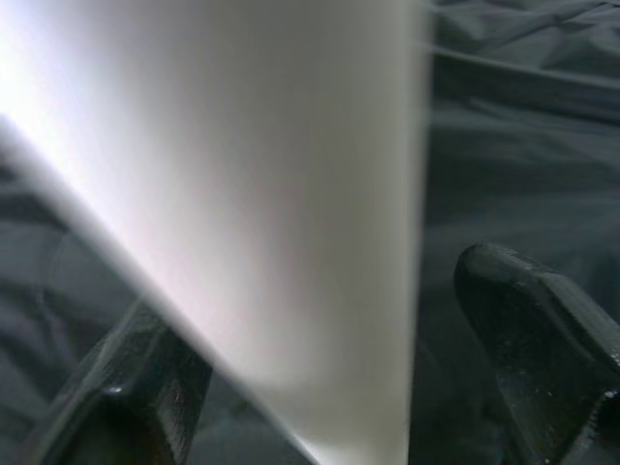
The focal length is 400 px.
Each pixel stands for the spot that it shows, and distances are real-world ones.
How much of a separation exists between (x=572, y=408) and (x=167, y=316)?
0.06 m

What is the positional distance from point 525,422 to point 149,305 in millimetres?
68

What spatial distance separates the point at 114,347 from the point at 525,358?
6.8 centimetres

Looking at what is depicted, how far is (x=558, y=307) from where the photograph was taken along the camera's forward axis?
64mm

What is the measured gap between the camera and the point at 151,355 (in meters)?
0.06

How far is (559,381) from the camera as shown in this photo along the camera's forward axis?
6.1cm

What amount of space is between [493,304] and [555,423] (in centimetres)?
2.3

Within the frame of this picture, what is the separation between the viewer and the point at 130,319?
2.48 inches

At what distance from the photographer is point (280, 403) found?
2.66 inches

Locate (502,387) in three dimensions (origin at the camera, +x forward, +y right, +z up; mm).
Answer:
(77, 37, -31)

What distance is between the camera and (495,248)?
3.51 inches

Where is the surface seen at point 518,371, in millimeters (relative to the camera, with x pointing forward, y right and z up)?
(71, 37, -25)

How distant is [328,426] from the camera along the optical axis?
0.07m

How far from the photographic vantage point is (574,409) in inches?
2.27

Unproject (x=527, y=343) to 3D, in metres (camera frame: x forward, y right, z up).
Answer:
(0.068, 0.037, -0.019)

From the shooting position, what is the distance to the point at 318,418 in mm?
69
